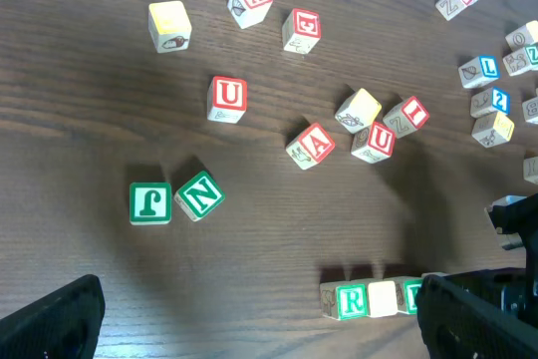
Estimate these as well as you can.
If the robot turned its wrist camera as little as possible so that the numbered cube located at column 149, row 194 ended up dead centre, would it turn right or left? left
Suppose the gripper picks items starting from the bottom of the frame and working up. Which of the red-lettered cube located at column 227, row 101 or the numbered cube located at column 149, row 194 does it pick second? the red-lettered cube
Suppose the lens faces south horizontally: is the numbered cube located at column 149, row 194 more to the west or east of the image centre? east
